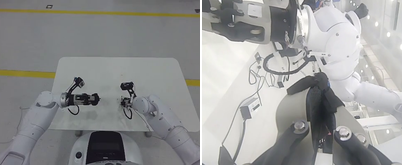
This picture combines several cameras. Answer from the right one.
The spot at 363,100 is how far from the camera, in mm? About 581 millimetres.
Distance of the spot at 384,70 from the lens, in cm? About 531.0 centimetres.
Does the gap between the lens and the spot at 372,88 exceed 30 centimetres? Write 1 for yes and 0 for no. 1
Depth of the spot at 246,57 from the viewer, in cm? About 49.9 centimetres.
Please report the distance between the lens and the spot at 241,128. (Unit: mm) About 1538 millimetres.
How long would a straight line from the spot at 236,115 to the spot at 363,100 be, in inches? About 49.5 inches.
